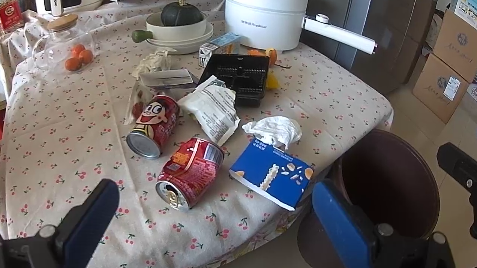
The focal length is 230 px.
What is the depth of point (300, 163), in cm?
26.5
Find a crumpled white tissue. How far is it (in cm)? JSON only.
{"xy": [274, 130], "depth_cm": 29.7}
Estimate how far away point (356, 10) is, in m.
0.530
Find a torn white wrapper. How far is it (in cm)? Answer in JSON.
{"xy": [215, 108], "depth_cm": 33.5}
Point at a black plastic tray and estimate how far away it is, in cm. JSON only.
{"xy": [238, 77], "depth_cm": 39.4}
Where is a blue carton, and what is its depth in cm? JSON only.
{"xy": [272, 177], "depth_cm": 26.0}
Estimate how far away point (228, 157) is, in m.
0.317
